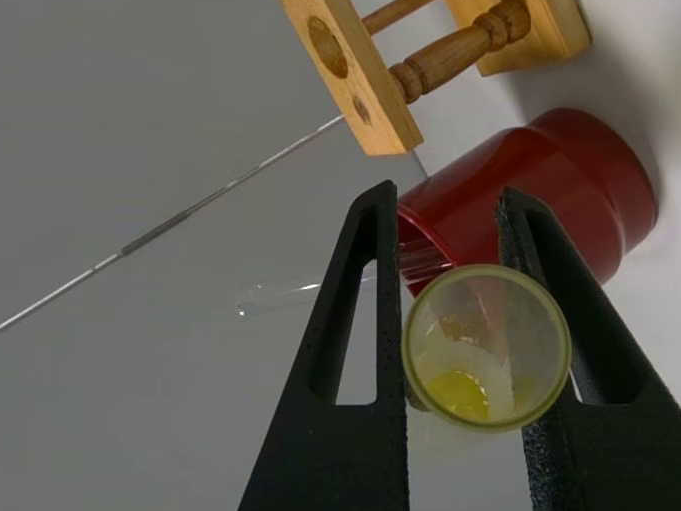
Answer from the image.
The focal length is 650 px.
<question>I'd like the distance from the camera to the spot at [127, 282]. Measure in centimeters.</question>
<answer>40.3 cm</answer>
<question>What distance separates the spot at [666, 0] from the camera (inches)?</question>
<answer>7.5 in</answer>
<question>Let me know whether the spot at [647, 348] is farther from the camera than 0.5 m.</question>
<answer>No</answer>
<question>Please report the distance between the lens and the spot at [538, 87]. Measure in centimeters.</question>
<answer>27.6 cm</answer>
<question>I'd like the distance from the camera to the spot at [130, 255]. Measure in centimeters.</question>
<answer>40.2 cm</answer>
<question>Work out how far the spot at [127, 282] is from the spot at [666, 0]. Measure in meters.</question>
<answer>0.327 m</answer>
